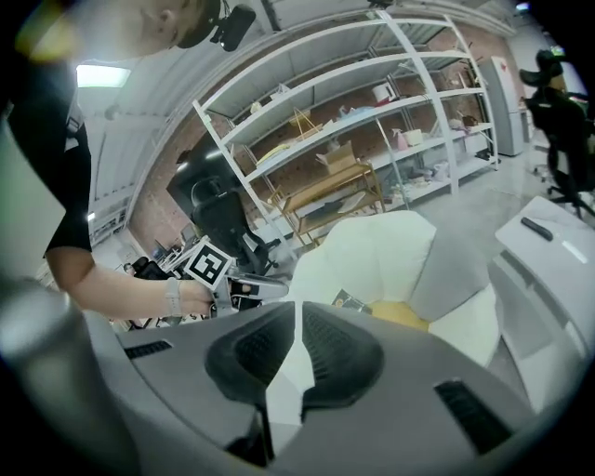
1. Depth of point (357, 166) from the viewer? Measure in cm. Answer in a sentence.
Relative to the camera, point (357, 166) sits at a depth of 89.4 cm.
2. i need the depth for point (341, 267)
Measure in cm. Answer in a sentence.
The depth of point (341, 267) is 58.6 cm.
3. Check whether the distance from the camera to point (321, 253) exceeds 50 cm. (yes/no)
Yes.
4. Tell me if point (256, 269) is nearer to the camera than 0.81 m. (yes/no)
No.
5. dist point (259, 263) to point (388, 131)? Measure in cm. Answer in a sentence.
As the crow flies, point (259, 263) to point (388, 131) is 206.0 cm.
